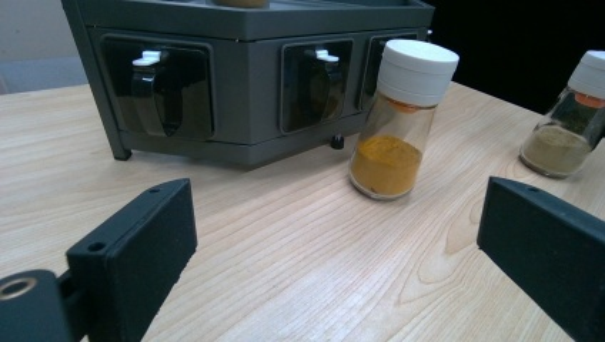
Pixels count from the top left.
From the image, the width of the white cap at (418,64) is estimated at 5.2 centimeters.
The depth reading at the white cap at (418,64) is 22.1 centimeters.
